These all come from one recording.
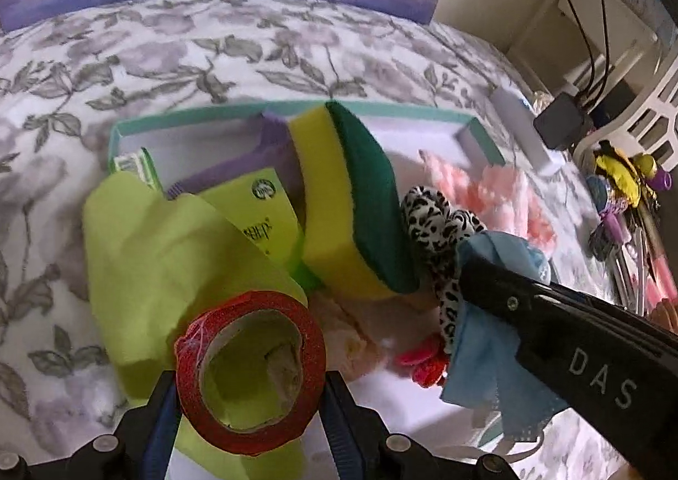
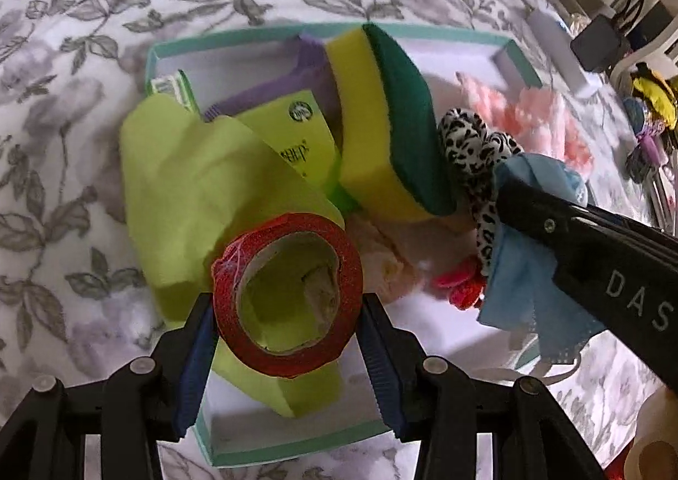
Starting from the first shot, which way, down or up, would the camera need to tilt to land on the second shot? down
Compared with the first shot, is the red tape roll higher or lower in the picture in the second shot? higher
